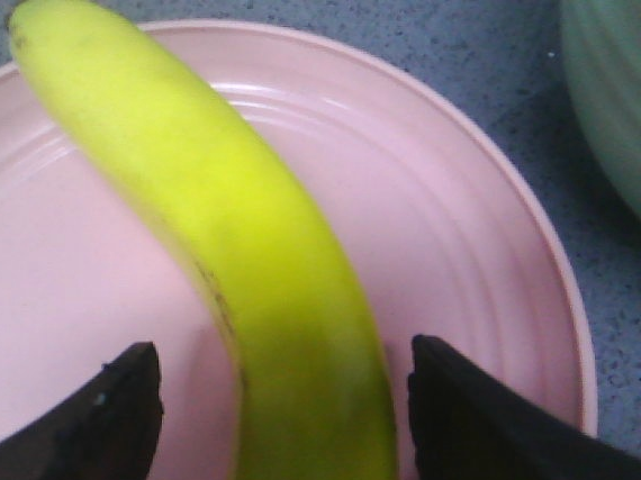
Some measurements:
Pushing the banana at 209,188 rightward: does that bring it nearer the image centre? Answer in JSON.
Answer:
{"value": "yes"}
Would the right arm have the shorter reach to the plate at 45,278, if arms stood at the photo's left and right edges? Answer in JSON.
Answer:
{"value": "no"}
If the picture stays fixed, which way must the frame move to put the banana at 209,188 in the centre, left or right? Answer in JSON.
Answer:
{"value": "left"}
